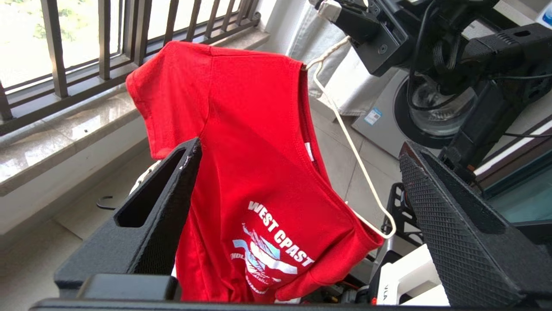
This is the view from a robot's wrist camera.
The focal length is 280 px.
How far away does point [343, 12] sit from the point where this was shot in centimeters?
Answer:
27.9
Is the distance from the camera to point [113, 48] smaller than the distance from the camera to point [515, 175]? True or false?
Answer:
True
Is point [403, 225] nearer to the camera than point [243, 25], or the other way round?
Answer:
point [403, 225]
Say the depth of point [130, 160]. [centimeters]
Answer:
102.5
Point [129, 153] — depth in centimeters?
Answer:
99.1
